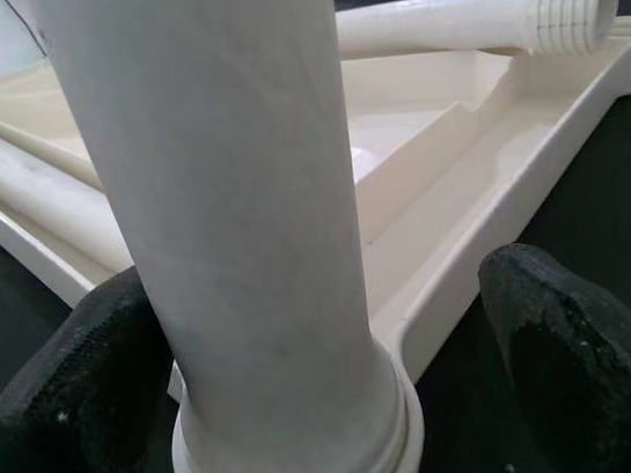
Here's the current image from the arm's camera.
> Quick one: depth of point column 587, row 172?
Approximately 21.2 cm
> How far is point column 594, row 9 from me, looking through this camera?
Approximately 21.4 cm
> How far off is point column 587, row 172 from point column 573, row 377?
Approximately 17.4 cm
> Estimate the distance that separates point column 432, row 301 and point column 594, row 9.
Approximately 18.1 cm
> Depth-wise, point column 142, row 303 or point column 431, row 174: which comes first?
Point column 142, row 303
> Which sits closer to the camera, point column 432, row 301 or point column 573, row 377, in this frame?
Point column 573, row 377
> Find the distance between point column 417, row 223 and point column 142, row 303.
Approximately 14.4 cm
